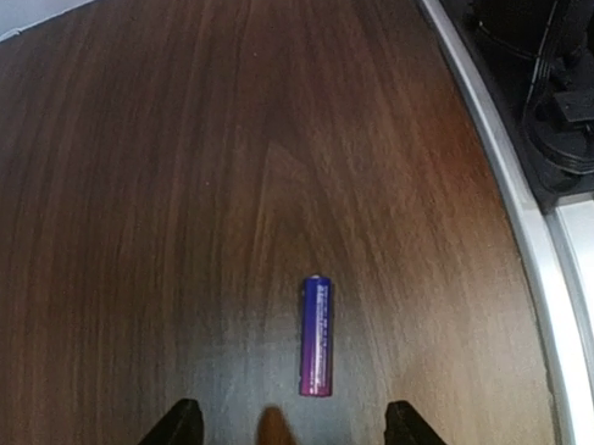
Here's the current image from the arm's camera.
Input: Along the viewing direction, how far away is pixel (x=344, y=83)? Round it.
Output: 20 cm
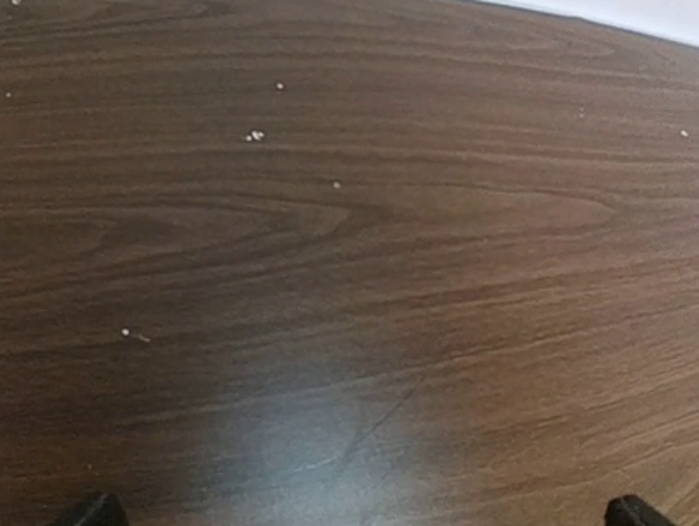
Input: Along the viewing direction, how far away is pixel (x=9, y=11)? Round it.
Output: 33 cm
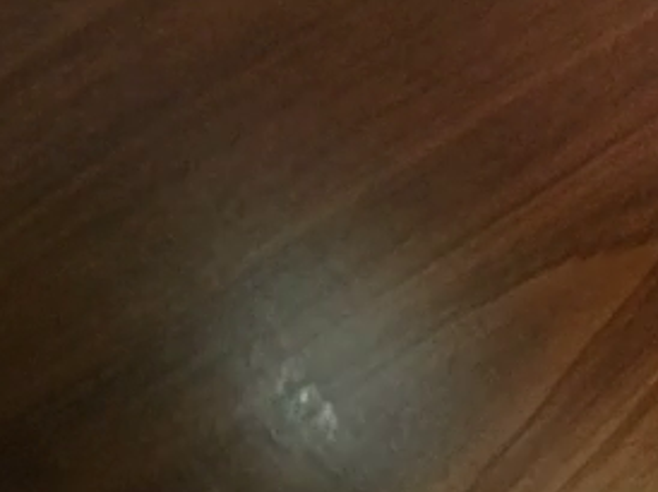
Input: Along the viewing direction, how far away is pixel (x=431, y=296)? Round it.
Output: 20 cm
